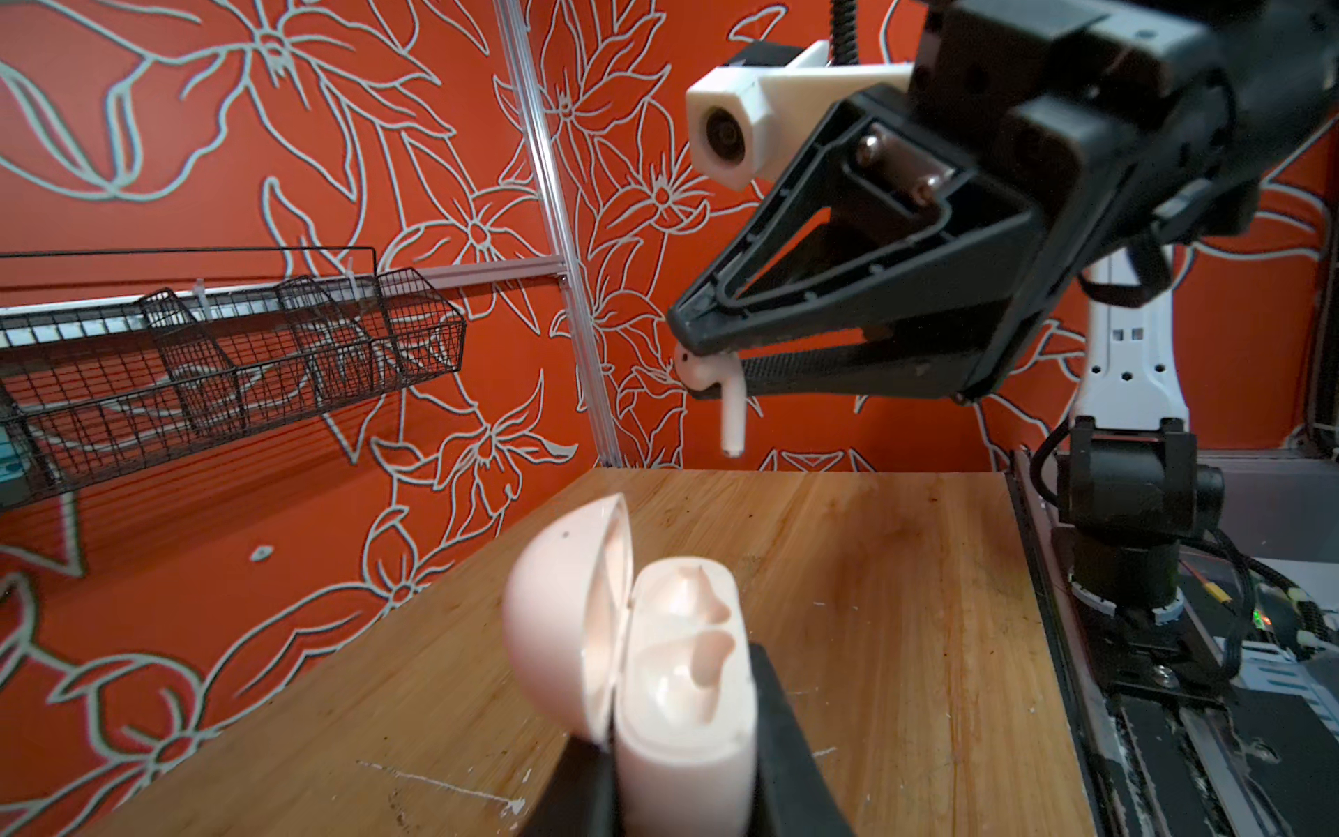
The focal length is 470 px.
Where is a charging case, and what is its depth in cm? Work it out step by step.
Pixel: (634, 655)
Opposite edges: (524, 691), (748, 653)
Span in the image = sqrt((748 - 524)^2 + (691 - 653)^2) = 227 px
Real span: about 3.5 cm
Depth = focal length * real span / span in the image = 470 * 3.5 / 227 = 7.2 cm
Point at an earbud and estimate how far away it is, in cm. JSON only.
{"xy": [708, 370], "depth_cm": 13.3}
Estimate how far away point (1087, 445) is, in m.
0.356
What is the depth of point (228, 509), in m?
0.494
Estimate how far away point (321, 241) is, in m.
0.575
